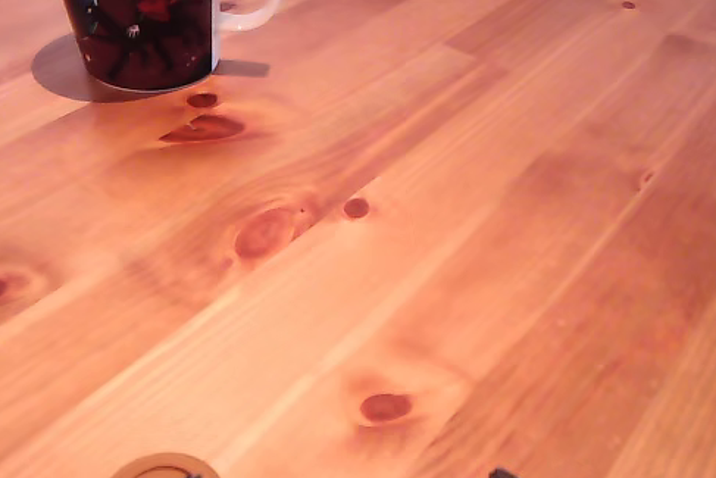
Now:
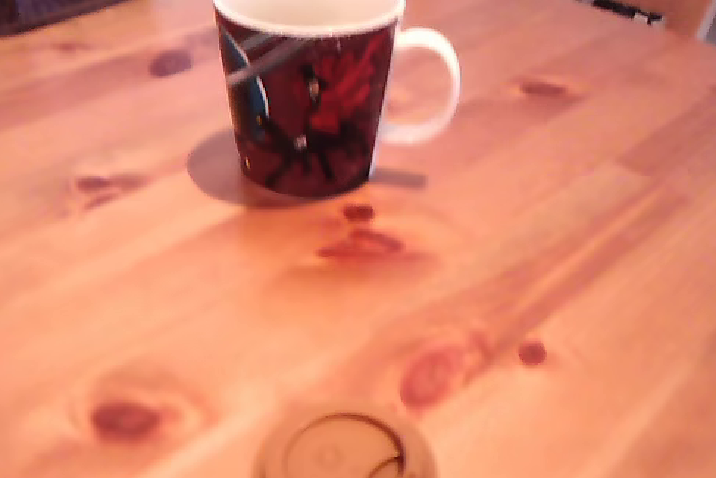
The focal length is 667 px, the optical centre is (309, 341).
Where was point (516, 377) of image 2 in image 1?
[341, 228]
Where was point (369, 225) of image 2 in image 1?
[212, 111]
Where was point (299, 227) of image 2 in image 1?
[144, 116]
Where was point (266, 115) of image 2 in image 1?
[95, 6]
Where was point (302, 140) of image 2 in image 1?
[135, 29]
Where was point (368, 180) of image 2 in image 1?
[212, 71]
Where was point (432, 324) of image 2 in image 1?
[268, 190]
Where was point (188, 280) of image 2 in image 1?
[34, 168]
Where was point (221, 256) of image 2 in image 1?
[66, 146]
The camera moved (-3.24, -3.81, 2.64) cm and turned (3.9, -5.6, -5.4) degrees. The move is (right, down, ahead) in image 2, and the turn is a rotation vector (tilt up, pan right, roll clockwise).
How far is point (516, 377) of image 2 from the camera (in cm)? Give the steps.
Same point in image 1: (341, 228)
Lens distortion: small
Corrected for the turn = (341, 228) rotated by (-3.9, 5.6, 5.4) degrees = (415, 280)
Parallax in x = 415 - 516 = -101 px
Pixels from centre = 415 - 309 = 106 px
Depth = (focal length * move right - pixels from centre * move ahead) / parallax = (667 * (-3.24) - 106 * 2.64) / (-101) = (-2161.08 - 279.84) / (-101) = -2440.92 / (-101) = 24.2 cm
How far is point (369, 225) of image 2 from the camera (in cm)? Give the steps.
Same point in image 1: (212, 111)
Lens distortion: small
Corrected for the turn = (212, 111) rotated by (-3.9, 5.6, 5.4) degrees = (298, 157)
Parallax in x = 298 - 369 = -71 px
Pixels from centre = 298 - 309 = -11 px
Depth = (focal length * move right - pixels from centre * move ahead) / parallax = (667 * (-3.24) - (-11) * 2.64) / (-71) = (-2161.08 - (-29.04)) / (-71) = -2132.04 / (-71) = 30.0 cm
